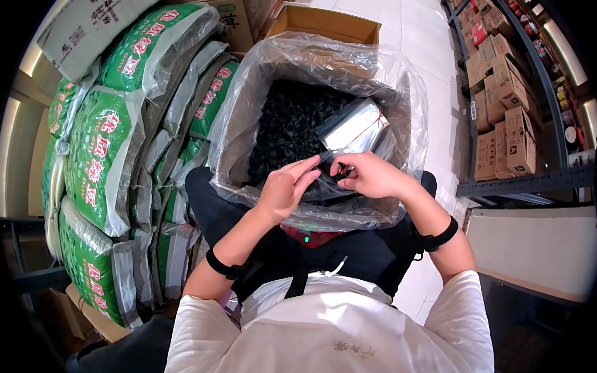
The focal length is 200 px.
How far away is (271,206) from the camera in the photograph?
32.3cm

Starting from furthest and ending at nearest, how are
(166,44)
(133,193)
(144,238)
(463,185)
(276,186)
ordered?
(463,185)
(144,238)
(133,193)
(166,44)
(276,186)

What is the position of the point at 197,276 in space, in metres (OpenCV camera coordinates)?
(-0.186, 0.164, 0.308)

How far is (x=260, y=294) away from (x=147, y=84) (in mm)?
613

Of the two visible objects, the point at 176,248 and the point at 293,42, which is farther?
the point at 176,248

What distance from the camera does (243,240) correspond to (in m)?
0.323

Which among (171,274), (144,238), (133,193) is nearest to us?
(133,193)

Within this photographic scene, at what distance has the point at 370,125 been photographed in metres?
0.623

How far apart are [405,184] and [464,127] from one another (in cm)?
133.6

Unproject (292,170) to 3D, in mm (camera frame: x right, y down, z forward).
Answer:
(-11, -26, 329)

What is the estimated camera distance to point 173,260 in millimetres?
722

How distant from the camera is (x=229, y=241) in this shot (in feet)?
1.061

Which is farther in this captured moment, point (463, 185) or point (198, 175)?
point (463, 185)

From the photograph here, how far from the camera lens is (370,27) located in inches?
23.72

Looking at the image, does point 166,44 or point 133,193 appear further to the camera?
point 133,193

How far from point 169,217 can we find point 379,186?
30.88 inches

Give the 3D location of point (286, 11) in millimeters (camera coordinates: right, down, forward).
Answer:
(-56, -740, 609)

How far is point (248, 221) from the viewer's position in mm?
329

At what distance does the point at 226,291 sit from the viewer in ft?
1.093

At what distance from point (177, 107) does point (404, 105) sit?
696mm

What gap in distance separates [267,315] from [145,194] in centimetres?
53.4

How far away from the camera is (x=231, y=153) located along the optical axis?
0.510 metres

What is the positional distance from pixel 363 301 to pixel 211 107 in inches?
30.80
